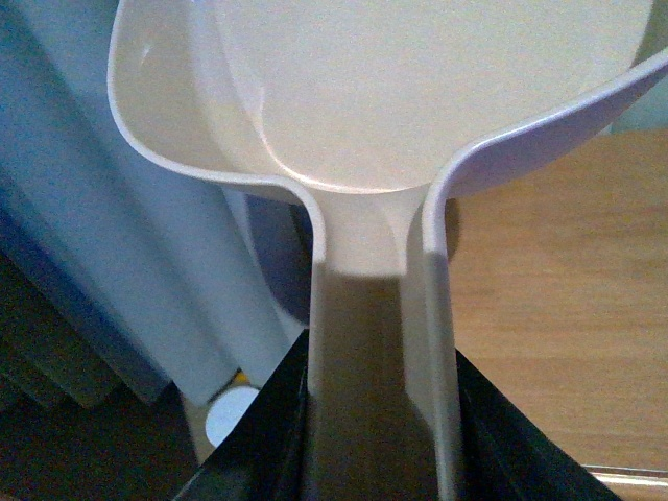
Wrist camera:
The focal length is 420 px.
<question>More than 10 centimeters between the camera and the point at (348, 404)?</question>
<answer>No.</answer>
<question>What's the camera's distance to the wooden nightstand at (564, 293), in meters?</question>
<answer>Around 0.345 meters.</answer>
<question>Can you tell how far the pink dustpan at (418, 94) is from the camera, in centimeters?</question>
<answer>Around 17.4 centimeters.</answer>
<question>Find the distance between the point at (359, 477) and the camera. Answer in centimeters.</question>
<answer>Around 8.0 centimeters.</answer>
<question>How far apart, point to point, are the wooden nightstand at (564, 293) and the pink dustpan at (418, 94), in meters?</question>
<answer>Around 0.252 meters.</answer>
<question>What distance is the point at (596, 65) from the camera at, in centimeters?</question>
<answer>Around 14.7 centimeters.</answer>
